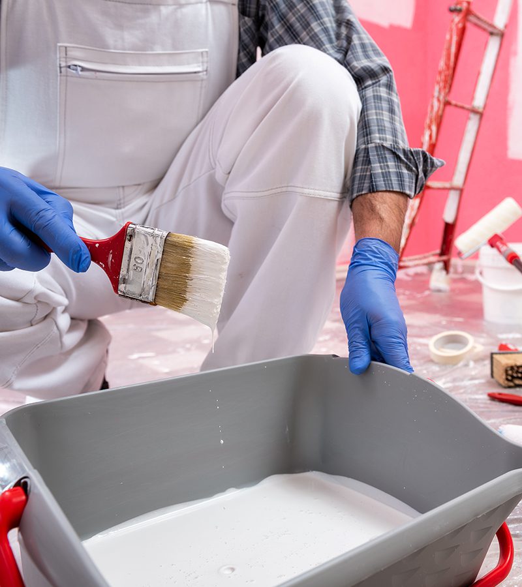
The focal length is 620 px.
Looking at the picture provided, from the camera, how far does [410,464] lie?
0.69 m

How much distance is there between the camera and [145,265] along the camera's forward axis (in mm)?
610

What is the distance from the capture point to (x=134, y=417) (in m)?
0.67

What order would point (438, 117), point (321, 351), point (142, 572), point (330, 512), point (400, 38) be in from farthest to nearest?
1. point (400, 38)
2. point (438, 117)
3. point (321, 351)
4. point (330, 512)
5. point (142, 572)

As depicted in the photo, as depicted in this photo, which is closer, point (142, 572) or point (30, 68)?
point (142, 572)

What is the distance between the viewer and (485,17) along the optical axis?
2.38m

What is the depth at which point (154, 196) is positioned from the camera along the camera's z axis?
971mm

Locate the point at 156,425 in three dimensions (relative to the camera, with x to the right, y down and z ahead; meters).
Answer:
(-0.12, 0.15, 0.69)

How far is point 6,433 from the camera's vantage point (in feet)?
1.67

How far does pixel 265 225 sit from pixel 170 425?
1.01 feet

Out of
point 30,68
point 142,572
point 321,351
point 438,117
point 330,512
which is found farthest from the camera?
point 438,117

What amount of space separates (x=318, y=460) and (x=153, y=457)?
0.22m

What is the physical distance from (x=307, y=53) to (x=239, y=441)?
0.52m

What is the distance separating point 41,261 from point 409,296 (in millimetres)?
1697

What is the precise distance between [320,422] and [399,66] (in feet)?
7.03

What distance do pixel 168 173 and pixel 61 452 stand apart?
49cm

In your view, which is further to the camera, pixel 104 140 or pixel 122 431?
pixel 104 140

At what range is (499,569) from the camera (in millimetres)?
522

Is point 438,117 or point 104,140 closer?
point 104,140

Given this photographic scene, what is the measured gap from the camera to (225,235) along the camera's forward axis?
0.97 metres

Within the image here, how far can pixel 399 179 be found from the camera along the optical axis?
2.78ft

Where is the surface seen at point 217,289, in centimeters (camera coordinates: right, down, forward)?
(-4, 0, 62)

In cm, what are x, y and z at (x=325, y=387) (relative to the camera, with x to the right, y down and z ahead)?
(8, 12, 78)
